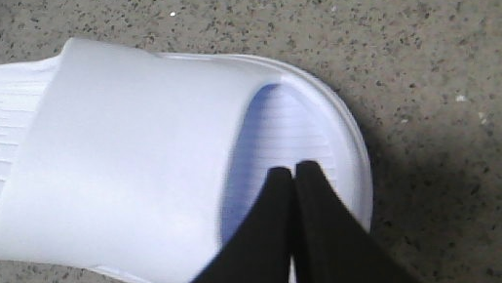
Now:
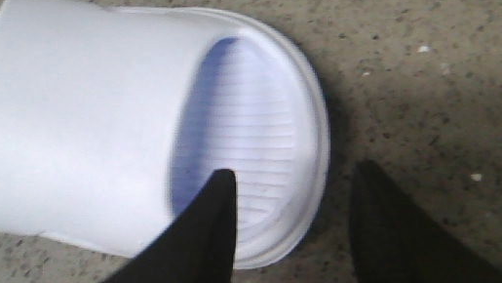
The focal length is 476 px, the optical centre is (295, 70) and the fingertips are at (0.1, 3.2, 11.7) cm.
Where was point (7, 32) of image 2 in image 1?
[65, 76]
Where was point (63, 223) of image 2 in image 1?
[117, 258]
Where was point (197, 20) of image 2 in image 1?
[241, 66]
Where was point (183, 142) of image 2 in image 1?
[230, 183]
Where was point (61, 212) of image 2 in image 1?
[117, 246]
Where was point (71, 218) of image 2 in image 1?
[126, 252]
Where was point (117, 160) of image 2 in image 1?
[170, 198]
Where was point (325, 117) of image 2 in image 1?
[368, 163]
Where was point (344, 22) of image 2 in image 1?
[381, 71]
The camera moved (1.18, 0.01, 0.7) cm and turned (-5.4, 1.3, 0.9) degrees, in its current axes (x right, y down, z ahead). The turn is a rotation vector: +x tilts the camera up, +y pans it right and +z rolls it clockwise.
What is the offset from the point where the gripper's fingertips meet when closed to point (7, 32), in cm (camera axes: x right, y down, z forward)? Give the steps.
Match in image 1: (65, 76)
Lens distortion: small
With the camera's turn undone = (65, 76) rotated by (5.4, -1.3, -0.9) degrees = (51, 35)
Disparity in x = 51 − 7 = 44 px
Pixels from centre = 51 − 295 = -244 px
Depth = (focal length × move right − pixels from centre × move ahead) ÷ disparity = (476 × 1.18 − (-244) × 0.7) ÷ 44 = (561.68 − (-170.8)) ÷ 44 = 732.48 ÷ 44 = 16.6 cm
Right of the camera = (x − centre x) × depth ÷ focal length = (7 − 295) × 16.6 ÷ 476 = -10.0 cm
Down from the camera = (y − centre y) × depth ÷ focal length = (32 − 70) × 16.6 ÷ 476 = -1.3 cm
From the fingertips = (right, down, depth) − fingertips = (-10.0, -1.3, 16.6) − (0.1, 3.2, 11.7) = (-10.1, -4.5, 4.9) cm
Would closing now pinch that exact spot? no
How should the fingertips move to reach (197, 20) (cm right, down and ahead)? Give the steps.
Match in image 1: (241, 66)
Lens distortion: small
With the camera's turn undone = (241, 66) rotated by (5.4, -1.3, -0.9) degrees = (229, 22)
Disparity in x = 229 − 197 = 32 px
Pixels from centre = 229 − 295 = -66 px
Depth = (focal length × move right − pixels from centre × move ahead) ÷ disparity = (476 × 1.18 − (-66) × 0.7) ÷ 32 = (561.68 − (-46.2)) ÷ 32 = 607.88 ÷ 32 = 19.0 cm
Right of the camera = (x − centre x) × depth ÷ focal length = (197 − 295) × 19.0 ÷ 476 = -3.9 cm
Down from the camera = (y − centre y) × depth ÷ focal length = (20 − 70) × 19.0 ÷ 476 = -2.0 cm
From the fingertips = (right, down, depth) − fingertips = (-3.9, -2.0, 19.0) − (0.1, 3.2, 11.7) = (-4.0, -5.2, 7.3) cm
Would closing now pinch that exact spot? no
